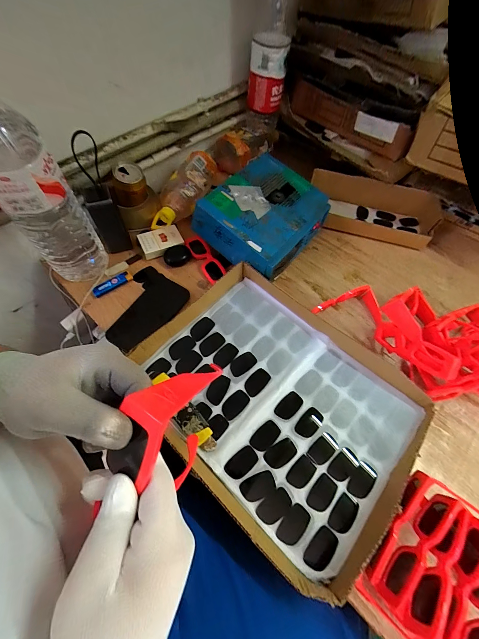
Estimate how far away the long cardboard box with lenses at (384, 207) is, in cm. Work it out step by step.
Opposite edges: (312, 183), (442, 214)
Physical size ≈ 32.9 cm
Apparent size = √((442 − 312)² + (214 − 183)²) = 134 px
Focal length ≈ 270 px
Distance = focal length × physical size ÷ apparent size = 270 × 32.9 ÷ 134 = 66.3 cm
